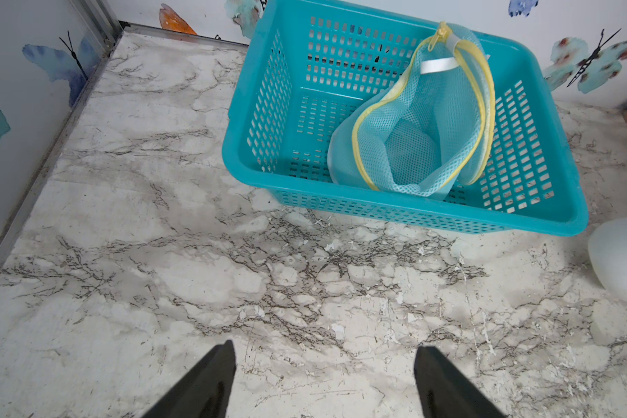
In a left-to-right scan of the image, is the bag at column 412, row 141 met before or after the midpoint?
after
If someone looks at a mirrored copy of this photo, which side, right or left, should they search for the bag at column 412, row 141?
left
